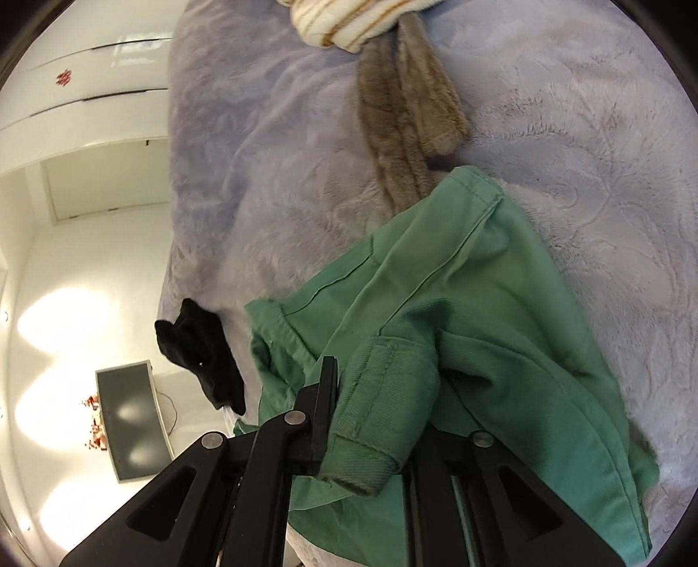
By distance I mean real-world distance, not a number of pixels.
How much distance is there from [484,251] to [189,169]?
45.9 cm

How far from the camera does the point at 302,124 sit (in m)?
0.229

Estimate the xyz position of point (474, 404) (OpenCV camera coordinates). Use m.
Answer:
(0.059, 0.049, 0.105)

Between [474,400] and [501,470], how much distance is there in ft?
0.176

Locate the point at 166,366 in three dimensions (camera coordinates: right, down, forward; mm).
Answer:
(-1150, 457, 1427)

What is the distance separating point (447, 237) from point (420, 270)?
0.020 m

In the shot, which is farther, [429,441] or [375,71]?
[375,71]

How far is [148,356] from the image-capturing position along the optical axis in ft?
4.583

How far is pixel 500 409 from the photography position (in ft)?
0.320

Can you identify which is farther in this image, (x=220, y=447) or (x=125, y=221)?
(x=125, y=221)

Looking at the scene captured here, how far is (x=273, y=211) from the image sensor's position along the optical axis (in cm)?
29.6

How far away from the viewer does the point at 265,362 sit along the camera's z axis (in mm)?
320

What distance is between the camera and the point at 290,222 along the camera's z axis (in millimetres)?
265

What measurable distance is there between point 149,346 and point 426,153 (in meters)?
1.921

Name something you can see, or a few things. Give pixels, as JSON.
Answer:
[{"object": "bed", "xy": [589, 130]}]

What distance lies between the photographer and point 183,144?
1.089 ft

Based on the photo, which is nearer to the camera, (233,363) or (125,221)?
(233,363)

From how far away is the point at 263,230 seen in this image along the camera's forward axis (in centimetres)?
32.1
